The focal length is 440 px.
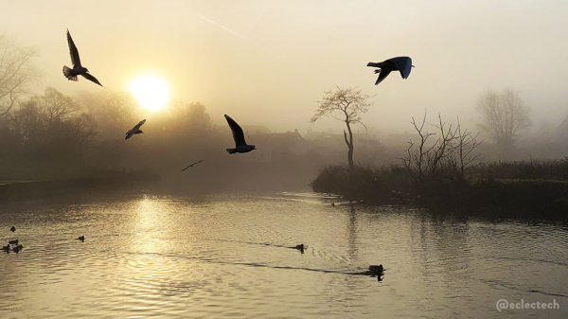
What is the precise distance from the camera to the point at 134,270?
17547 mm

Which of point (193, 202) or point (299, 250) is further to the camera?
point (193, 202)

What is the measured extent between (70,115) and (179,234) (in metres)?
54.6

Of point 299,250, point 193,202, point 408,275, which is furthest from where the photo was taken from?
point 193,202

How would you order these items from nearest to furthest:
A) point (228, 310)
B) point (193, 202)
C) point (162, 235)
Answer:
point (228, 310) → point (162, 235) → point (193, 202)

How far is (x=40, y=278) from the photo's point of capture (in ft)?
53.0

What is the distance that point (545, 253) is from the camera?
19125 millimetres

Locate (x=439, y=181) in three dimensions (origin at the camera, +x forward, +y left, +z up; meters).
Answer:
(34.75, -12.40, -1.73)

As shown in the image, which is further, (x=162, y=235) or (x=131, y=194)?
(x=131, y=194)

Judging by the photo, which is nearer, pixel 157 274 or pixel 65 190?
pixel 157 274

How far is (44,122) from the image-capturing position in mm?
68375

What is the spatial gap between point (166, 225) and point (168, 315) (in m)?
16.0

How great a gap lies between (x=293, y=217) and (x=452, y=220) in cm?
1060

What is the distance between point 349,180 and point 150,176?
42.7 metres

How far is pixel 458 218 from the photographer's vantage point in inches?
1144

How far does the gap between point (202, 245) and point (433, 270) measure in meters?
11.1

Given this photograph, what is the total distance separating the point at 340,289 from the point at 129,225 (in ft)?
58.0

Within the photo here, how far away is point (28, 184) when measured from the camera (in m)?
56.3

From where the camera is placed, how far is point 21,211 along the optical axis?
33344 millimetres

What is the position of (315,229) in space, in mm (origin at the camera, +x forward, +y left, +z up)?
(26219, -1905, -4207)

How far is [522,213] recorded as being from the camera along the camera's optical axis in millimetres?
29609

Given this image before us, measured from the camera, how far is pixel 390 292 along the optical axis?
580 inches

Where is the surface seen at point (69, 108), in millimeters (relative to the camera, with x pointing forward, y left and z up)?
(70125, 34443, 8211)
